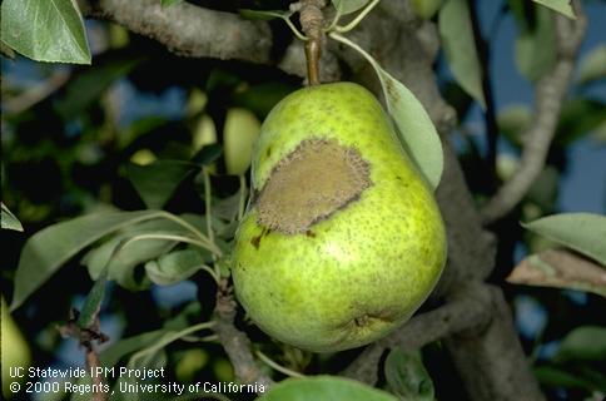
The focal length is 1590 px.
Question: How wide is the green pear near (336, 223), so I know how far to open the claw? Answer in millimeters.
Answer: 61 mm

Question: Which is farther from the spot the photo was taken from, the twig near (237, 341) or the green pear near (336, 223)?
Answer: The twig

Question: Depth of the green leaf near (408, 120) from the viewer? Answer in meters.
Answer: 0.528 m

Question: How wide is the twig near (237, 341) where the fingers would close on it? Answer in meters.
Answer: 0.009 m

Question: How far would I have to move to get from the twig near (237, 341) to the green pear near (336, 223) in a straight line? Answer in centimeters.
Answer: 10.9 cm

